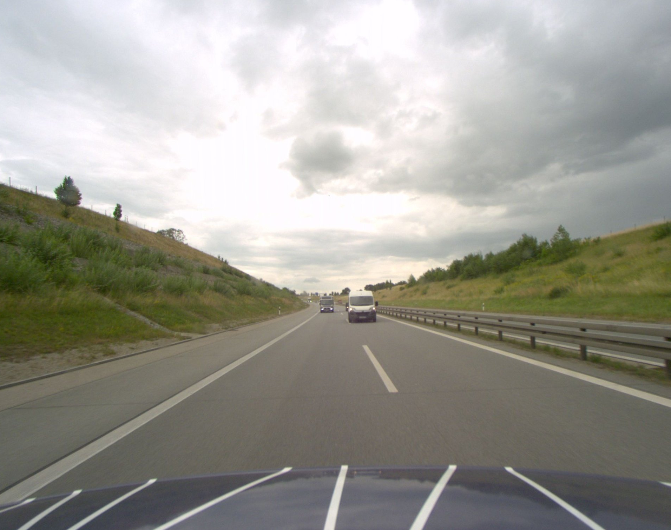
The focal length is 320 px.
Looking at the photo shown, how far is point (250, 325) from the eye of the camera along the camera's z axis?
24.5m

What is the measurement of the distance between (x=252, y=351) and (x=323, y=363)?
363cm

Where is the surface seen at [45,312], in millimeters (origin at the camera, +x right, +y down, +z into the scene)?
(-10468, 1799, 11757)

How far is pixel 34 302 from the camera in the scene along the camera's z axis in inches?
459

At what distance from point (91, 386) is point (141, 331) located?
7845 millimetres

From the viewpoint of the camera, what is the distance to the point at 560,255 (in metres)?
50.1

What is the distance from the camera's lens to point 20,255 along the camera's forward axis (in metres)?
15.9

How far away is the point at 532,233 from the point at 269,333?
6204cm

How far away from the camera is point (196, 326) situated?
18.8 m

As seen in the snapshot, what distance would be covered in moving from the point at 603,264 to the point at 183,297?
4507 cm

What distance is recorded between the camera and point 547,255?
54.3m

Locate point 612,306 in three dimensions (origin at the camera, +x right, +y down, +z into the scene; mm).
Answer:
(21836, 3376, 24203)

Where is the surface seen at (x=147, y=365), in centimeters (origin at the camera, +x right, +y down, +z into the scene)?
(-554, 300, 929)

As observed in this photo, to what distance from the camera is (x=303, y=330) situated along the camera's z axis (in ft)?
62.8

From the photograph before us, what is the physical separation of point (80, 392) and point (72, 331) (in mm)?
6277

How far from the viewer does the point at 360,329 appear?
721 inches

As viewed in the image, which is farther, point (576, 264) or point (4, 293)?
point (576, 264)

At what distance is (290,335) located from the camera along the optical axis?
16894mm

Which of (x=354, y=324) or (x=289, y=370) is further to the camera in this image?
(x=354, y=324)

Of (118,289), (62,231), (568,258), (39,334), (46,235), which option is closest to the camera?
(39,334)

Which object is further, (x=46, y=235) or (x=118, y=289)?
(x=46, y=235)

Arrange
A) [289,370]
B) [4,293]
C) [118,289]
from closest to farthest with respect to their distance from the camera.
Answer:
[289,370] → [4,293] → [118,289]

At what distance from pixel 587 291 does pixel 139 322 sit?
1429 inches
